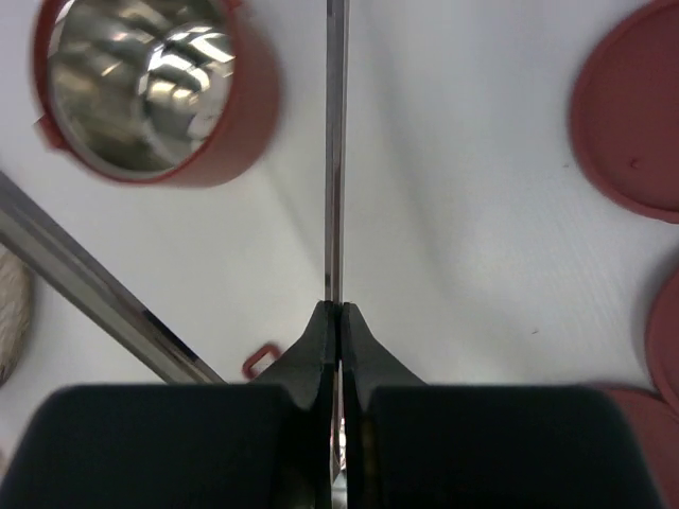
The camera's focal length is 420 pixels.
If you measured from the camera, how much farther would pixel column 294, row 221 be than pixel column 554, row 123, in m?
About 0.050 m
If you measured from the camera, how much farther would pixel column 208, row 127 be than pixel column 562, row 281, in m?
About 0.045 m
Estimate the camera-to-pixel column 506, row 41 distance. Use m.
About 0.287 m
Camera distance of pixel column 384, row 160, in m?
About 0.314 m
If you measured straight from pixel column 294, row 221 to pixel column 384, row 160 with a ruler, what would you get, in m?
About 0.086 m
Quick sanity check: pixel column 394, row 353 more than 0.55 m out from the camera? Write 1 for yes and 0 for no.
0
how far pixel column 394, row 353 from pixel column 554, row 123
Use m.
About 0.205 m
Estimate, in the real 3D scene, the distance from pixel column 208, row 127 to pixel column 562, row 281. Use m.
About 0.300 m
